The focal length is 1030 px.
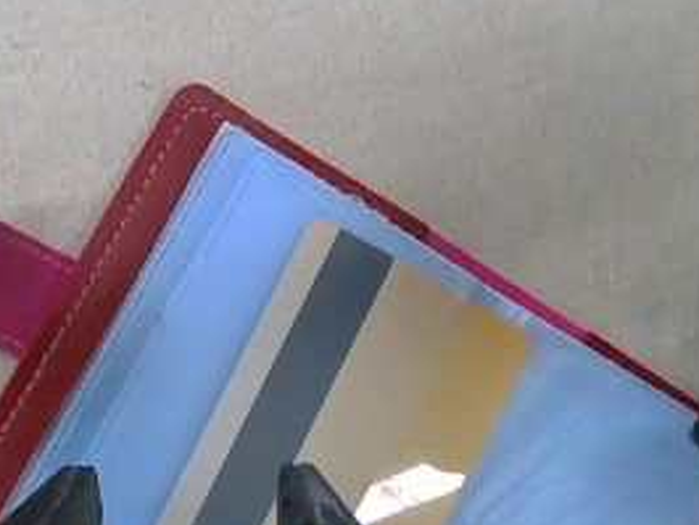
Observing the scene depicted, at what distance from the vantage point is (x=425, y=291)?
0.206 m

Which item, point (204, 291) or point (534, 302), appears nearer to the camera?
point (204, 291)

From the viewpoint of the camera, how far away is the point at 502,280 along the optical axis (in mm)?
222

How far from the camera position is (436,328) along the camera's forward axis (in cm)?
20.7

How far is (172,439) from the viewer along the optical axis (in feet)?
0.623

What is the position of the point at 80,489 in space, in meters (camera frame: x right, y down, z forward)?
(-0.034, 0.029, 0.127)

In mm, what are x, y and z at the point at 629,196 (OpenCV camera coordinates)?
(61, -14, 234)

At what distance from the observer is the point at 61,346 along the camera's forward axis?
0.187 m

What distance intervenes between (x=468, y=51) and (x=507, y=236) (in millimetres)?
40

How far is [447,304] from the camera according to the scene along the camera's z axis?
0.681 ft

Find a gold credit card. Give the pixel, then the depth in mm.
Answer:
(402, 426), 205 mm

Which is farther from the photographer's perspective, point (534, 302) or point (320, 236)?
point (534, 302)

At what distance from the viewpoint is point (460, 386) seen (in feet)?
0.687

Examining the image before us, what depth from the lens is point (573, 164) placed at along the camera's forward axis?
0.750 feet

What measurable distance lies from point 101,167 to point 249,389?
5.1 centimetres

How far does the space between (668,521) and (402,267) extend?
0.085 metres

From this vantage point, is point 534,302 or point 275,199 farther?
point 534,302

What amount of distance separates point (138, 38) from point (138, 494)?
3.41 inches
